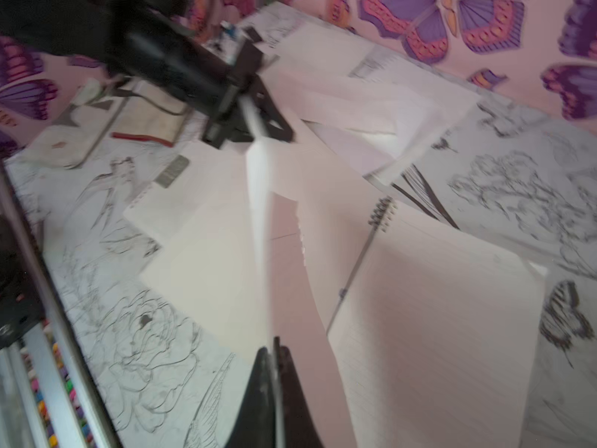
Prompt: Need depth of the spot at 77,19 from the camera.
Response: 0.169 m

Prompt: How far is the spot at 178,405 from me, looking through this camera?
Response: 0.255 m

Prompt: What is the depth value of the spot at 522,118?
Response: 0.442 m

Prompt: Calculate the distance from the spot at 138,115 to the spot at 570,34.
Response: 0.687 m

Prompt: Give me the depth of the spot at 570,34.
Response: 0.401 m

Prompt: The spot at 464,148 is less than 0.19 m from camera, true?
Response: no

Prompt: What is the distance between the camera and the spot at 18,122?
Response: 0.449 m

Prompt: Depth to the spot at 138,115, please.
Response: 0.434 m

